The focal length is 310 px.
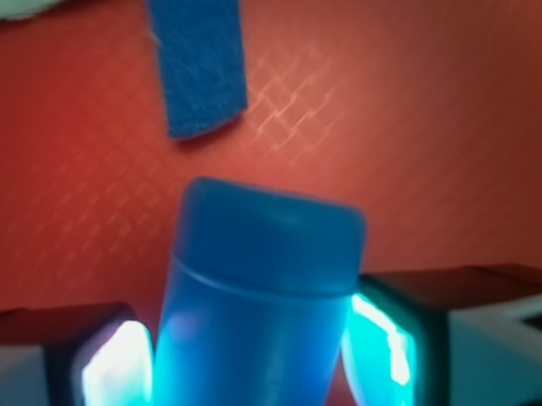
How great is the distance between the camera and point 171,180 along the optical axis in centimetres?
11.6

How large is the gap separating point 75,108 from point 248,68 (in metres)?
0.068

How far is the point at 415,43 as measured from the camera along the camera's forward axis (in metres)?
0.121

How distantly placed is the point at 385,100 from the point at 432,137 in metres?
0.024

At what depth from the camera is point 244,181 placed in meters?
0.118

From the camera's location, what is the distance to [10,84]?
109 mm

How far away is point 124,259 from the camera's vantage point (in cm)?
11.6

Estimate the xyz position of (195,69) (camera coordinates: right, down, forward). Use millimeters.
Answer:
(-27, -48, 110)

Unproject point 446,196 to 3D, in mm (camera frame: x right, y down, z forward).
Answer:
(71, -3, 126)

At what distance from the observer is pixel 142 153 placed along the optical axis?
0.376ft

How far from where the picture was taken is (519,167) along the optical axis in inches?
5.03

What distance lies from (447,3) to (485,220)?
0.291 feet

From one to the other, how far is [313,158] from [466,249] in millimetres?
74

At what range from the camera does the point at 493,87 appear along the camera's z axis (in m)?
0.125

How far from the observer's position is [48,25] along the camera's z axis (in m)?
0.108

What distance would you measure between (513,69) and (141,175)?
157 mm

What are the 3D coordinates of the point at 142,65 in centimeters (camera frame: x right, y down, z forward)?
(-4.8, -5.2, 11.2)

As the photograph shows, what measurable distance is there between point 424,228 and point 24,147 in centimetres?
16.3
